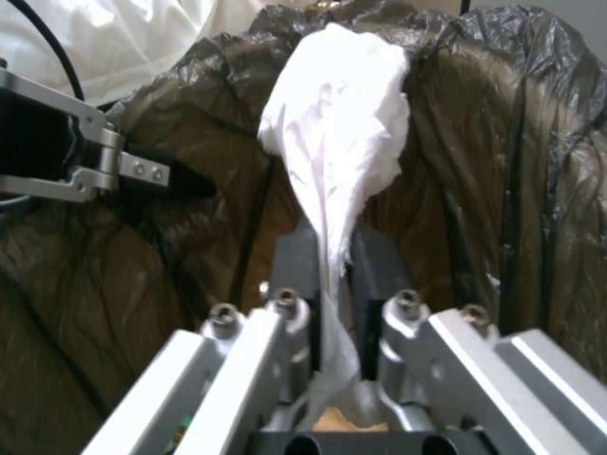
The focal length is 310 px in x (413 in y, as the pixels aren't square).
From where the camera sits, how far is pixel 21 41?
0.470 m

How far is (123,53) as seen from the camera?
1.823 ft

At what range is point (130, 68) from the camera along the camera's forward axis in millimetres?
575

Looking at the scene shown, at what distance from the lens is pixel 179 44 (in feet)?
2.019

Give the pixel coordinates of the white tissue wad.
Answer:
[336,139]

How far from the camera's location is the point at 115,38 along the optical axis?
1.773 feet
